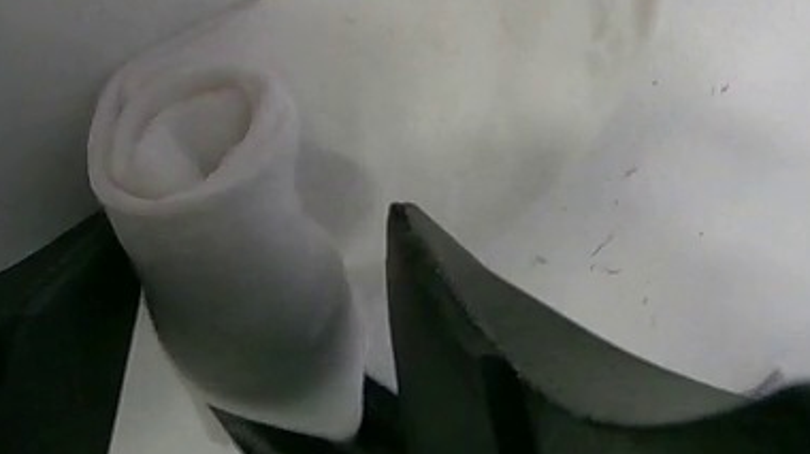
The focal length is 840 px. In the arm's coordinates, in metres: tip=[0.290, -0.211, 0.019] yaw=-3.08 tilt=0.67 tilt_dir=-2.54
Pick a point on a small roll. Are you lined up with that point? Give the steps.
Small roll: pixel (220, 220)
Where the gripper would land if lowered vertically: (257, 217)
Gap right in the picture ≈ -0.015 m
Gap up in the picture ≈ 0.017 m
Picture right, in the arm's axes = (cos(yaw), sin(yaw)) = (cos(-3.08), sin(-3.08)) = (-0.998, -0.062)
Picture up, in the arm's axes = (-sin(yaw), cos(yaw)) = (0.062, -0.998)
Move = gap right × picture right + gap up × picture up = -0.015 × (-0.998, -0.062) + 0.017 × (0.062, -0.998) = (0.016, -0.016) m
New position = tip + move = (0.290, -0.211) + (0.016, -0.016) = (0.306, -0.227) m
Distance to move = √(0.016² + (-0.016)²) = 0.023 m
Lined up (within 0.02 m)? 0.023 ≥ 0.02, so no
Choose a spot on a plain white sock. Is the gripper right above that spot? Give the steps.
Plain white sock: pixel (465, 50)
Where the gripper would land if lowered vertically: (257, 217)
Gap right in the picture ≈ 0.054 m
Gap up in the picture ≈ 0.016 m
Picture right, in the arm's axes = (cos(yaw), sin(yaw)) = (cos(-3.08), sin(-3.08)) = (-0.998, -0.062)
Picture up, in the arm's axes = (-sin(yaw), cos(yaw)) = (0.062, -0.998)
Move = gap right × picture right + gap up × picture up = 0.054 × (-0.998, -0.062) + 0.016 × (0.062, -0.998) = (-0.053, -0.019) m
New position = tip + move = (0.290, -0.211) + (-0.053, -0.019) = (0.237, -0.230) m
Distance to move = √((-0.053)² + (-0.019)²) = 0.056 m
Lined up (within 0.02 m)? 0.056 ≥ 0.02, so no
